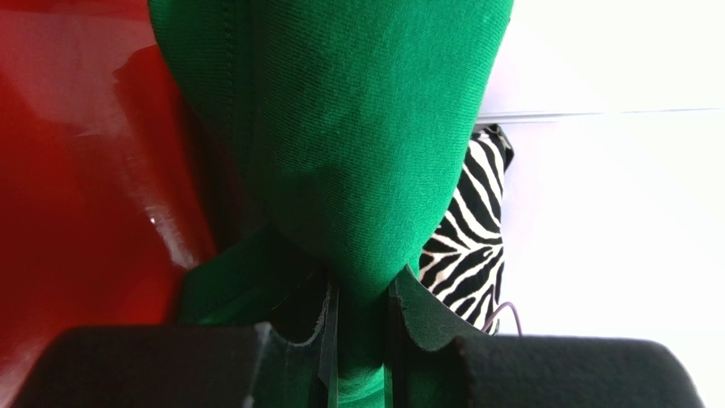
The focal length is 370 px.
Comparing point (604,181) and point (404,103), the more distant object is point (604,181).
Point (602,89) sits 88.0 centimetres from the camera.
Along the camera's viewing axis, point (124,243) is 12.2 centimetres out.
